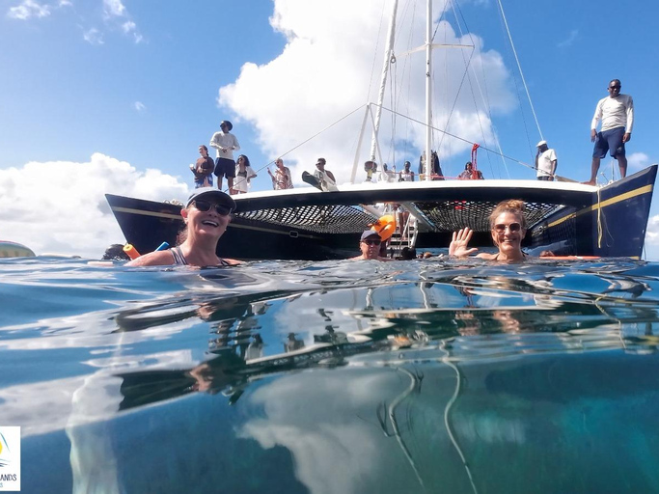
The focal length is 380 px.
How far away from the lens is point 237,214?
7403mm

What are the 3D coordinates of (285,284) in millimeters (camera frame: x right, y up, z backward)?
(-305, -254, -2563)

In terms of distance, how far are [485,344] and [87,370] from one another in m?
1.14

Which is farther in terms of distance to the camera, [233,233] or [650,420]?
[233,233]

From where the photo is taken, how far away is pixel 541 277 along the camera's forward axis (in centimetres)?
268

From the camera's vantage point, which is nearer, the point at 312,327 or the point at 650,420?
the point at 650,420

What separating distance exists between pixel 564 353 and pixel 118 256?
7.44m

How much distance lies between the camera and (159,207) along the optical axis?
645 centimetres

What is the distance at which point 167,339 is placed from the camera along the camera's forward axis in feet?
4.23

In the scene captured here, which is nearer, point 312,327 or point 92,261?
point 312,327

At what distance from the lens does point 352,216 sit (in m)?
9.03

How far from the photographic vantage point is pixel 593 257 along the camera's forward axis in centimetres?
542

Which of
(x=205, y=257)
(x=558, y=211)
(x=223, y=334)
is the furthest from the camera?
(x=558, y=211)

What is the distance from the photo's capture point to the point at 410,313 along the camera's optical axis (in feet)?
5.19

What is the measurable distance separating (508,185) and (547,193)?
1.88 feet

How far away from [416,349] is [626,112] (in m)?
6.49

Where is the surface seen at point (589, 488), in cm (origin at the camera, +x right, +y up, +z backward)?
(42, -39, -62)

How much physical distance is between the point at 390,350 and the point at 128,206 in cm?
624

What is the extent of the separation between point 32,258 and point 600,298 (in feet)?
22.0

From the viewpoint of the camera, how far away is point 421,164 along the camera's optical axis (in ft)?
35.6

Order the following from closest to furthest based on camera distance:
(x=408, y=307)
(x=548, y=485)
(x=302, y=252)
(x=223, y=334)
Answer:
(x=548, y=485) < (x=223, y=334) < (x=408, y=307) < (x=302, y=252)

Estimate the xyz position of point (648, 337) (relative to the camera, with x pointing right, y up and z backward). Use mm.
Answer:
(985, -279, -1180)

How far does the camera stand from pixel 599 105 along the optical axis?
5.88 meters
